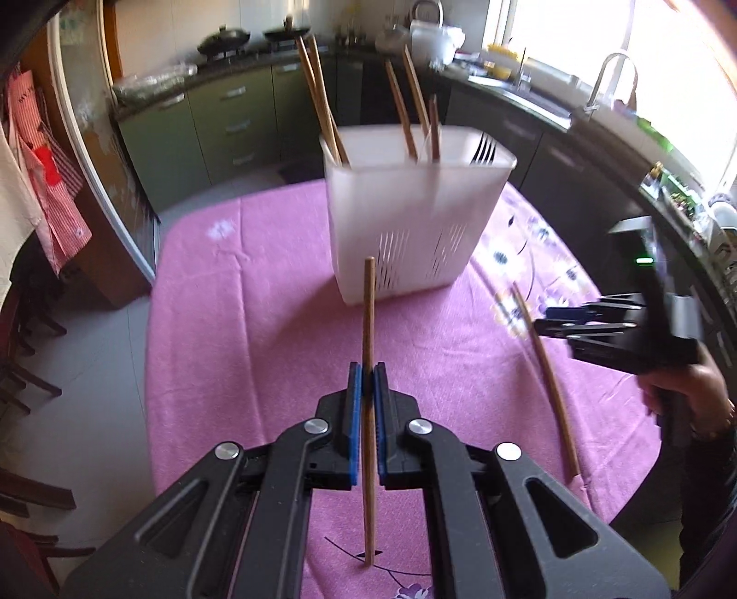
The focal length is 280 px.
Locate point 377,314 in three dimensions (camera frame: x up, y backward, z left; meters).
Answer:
(-0.012, -0.283, -0.012)

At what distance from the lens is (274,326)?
269 millimetres

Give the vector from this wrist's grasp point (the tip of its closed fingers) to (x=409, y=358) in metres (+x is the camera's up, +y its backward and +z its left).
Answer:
(-0.018, -0.128, -0.041)

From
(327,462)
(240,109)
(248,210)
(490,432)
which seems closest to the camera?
(327,462)

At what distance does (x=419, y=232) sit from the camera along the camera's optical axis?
0.714 feet

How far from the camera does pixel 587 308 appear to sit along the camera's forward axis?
222 mm

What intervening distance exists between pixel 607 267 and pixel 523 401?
741mm

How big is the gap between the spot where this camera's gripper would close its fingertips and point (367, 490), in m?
0.059

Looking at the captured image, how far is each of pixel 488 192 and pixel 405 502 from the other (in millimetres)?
256

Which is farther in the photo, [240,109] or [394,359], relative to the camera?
[240,109]

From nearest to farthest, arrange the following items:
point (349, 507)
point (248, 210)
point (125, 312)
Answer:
point (349, 507) → point (248, 210) → point (125, 312)

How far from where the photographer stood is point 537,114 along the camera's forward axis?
0.607 meters

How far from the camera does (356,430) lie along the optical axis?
3.06 inches

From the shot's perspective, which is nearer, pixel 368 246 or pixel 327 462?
pixel 327 462

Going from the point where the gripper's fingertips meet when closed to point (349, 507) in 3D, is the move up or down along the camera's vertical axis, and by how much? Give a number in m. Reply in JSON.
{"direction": "down", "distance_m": 0.129}

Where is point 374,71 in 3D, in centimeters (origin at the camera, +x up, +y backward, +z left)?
(113.5, -105.1, -4.3)

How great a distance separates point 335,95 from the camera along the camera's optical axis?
1.397 meters

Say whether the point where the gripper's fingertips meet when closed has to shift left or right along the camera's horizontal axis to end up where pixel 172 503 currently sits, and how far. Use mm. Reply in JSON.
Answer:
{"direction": "left", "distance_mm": 45}

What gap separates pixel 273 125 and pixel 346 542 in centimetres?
180.8

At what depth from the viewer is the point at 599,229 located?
61.1 cm

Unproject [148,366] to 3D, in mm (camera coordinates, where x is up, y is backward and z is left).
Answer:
(-68, -231, 231)

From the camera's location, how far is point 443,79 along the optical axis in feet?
2.616

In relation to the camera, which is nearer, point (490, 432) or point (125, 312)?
point (490, 432)

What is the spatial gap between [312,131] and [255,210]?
5.039ft

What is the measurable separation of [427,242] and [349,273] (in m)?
0.071

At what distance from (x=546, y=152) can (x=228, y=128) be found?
5.008ft

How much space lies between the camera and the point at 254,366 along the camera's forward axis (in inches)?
9.65
